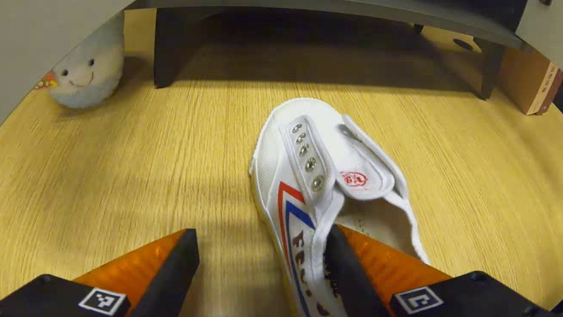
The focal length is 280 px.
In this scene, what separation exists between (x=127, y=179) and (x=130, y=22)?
381 millimetres

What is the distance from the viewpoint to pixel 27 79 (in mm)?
78

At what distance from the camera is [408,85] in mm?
352

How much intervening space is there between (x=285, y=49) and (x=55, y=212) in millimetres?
376

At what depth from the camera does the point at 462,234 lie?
0.716 feet

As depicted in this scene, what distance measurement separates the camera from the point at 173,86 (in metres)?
0.299

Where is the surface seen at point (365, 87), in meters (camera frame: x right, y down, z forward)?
(0.112, -0.102, 0.338)

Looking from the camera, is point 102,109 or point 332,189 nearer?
point 332,189

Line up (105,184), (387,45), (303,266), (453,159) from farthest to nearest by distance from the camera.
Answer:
(387,45) > (453,159) > (105,184) > (303,266)

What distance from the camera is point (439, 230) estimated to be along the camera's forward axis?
221mm

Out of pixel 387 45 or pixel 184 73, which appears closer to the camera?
pixel 184 73

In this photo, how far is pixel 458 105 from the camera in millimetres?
339

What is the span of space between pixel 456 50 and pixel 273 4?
469 mm

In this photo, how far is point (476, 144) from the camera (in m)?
0.293

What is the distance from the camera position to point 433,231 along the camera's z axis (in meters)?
0.220

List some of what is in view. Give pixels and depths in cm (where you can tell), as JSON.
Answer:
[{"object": "wooden floor", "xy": [126, 178], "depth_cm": 21.7}, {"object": "brown box", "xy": [531, 79]}, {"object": "small pale plush toy", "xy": [87, 71], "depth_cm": 21.7}]

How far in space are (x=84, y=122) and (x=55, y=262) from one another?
0.178m

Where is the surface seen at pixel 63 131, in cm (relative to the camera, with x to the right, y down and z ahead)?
(-24.2, -2.3, 23.4)
